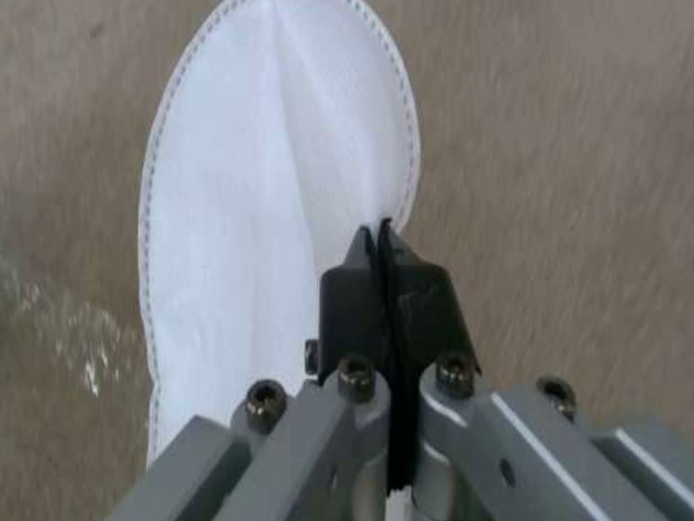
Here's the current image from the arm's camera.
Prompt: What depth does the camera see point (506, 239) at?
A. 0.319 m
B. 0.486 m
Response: A

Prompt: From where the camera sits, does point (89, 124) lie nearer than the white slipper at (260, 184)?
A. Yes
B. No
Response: B

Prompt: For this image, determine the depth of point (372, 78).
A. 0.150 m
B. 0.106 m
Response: A

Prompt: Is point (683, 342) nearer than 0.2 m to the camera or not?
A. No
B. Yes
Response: A

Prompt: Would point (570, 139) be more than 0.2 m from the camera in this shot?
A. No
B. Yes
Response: B

